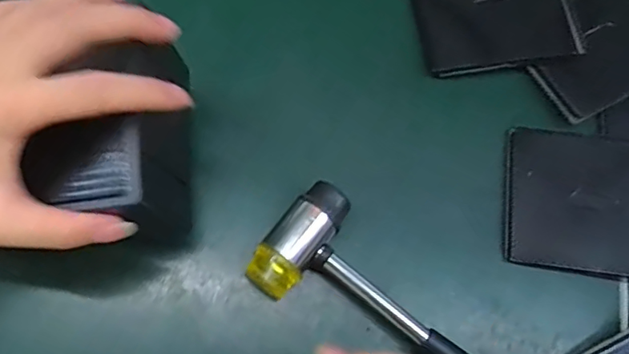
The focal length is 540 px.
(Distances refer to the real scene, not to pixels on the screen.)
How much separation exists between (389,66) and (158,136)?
181 millimetres

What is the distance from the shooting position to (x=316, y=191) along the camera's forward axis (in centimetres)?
36.3

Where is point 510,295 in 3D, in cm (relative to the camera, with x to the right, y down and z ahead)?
(13.5, 8.2, 38.9)

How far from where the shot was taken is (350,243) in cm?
38.4

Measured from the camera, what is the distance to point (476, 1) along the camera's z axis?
435 mm

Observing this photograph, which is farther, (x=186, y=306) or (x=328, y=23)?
(x=328, y=23)

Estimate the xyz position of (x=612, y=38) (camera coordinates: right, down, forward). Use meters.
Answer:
(0.222, -0.103, 0.436)

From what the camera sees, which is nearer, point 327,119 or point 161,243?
point 161,243

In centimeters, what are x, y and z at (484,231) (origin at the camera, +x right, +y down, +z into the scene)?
(11.7, 3.9, 39.0)

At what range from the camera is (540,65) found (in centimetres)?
42.6

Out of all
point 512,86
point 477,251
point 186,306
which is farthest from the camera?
point 512,86

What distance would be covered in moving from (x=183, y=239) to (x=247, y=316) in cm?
7.0

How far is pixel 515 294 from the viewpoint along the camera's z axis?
0.388 meters

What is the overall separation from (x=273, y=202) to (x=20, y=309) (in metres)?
0.188

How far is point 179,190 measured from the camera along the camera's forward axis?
0.382 meters

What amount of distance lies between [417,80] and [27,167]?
0.924 ft

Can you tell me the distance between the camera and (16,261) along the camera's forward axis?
355 mm

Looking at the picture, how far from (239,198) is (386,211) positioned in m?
0.105

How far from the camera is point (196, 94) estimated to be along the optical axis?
0.397m

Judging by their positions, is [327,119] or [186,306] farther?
[327,119]

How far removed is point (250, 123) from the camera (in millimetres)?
401

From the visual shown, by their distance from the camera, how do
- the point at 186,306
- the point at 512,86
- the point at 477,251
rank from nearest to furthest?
1. the point at 186,306
2. the point at 477,251
3. the point at 512,86

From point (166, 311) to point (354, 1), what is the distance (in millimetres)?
275
